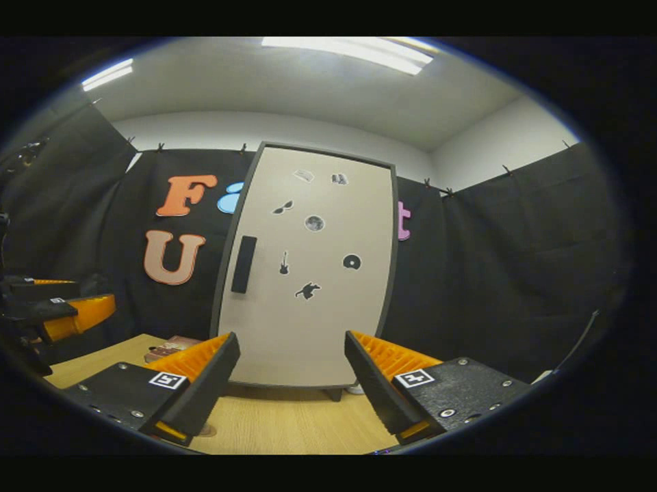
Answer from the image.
* **distance from camera to the dark upright handle at (x=243, y=264):** 34.0 centimeters
* **point (x=233, y=299) depth estimate:** 32.7 centimeters
* **line length the dark upright handle at (x=243, y=264) to point (x=379, y=279):** 25.5 centimeters
